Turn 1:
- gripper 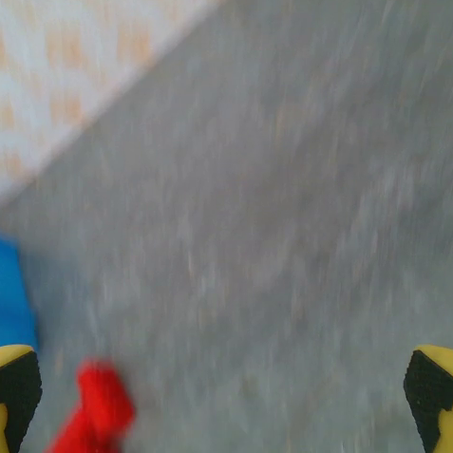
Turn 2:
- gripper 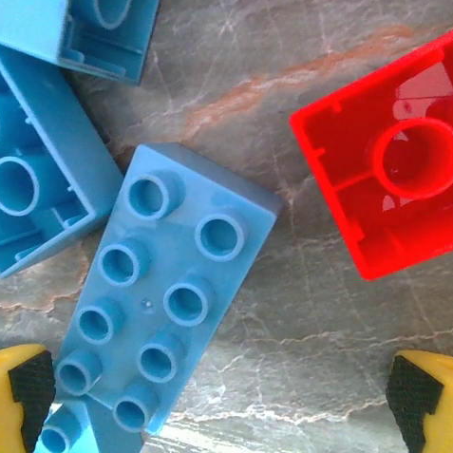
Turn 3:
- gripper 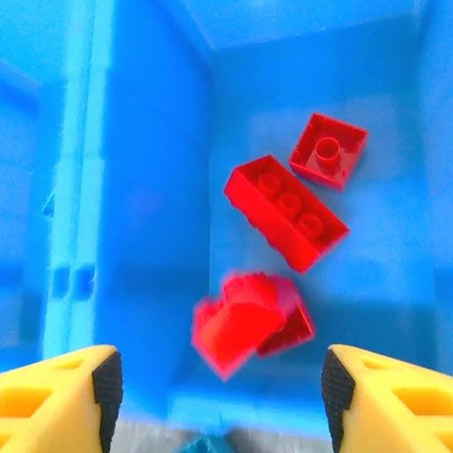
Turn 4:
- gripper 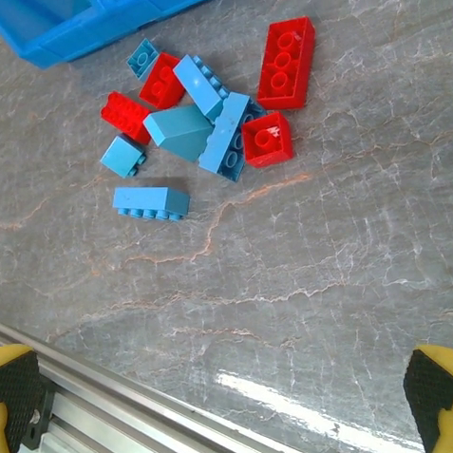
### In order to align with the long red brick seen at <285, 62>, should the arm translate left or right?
right

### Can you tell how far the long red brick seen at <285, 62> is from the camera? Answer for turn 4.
0.286 metres

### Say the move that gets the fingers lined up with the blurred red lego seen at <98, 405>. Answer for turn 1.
left by 0.107 metres, then down by 0.211 metres

